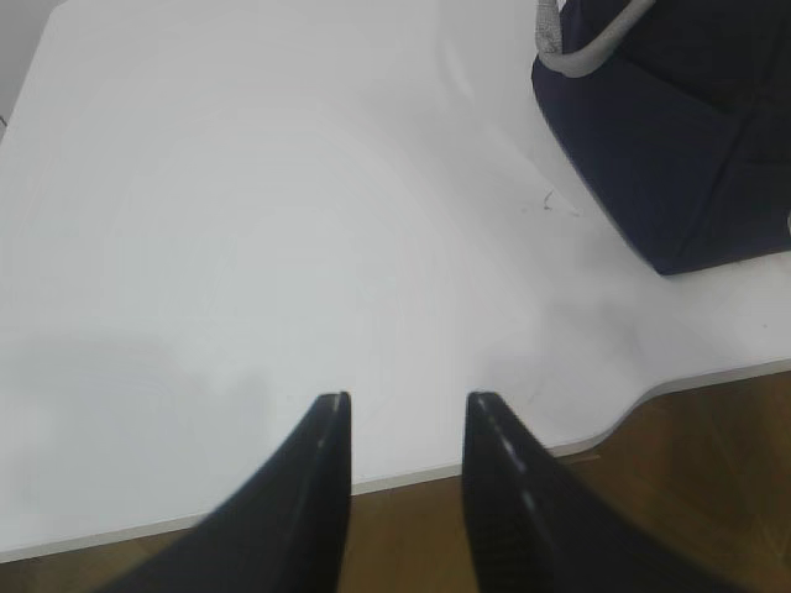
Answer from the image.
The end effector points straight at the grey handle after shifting 0.103 m to the right and 0.064 m up.
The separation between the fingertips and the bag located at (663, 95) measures 0.281 m.
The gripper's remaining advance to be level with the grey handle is 0.272 m.
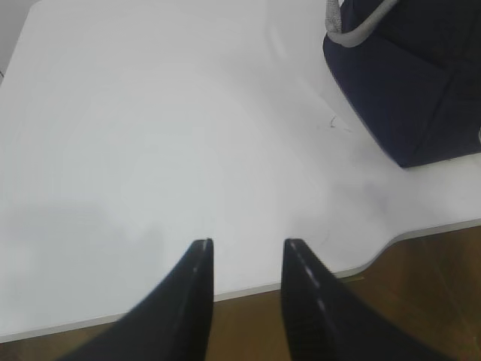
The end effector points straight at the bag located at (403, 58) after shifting 0.138 m to the right and 0.048 m up.
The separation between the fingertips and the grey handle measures 0.299 m.
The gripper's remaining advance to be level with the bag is 0.239 m.
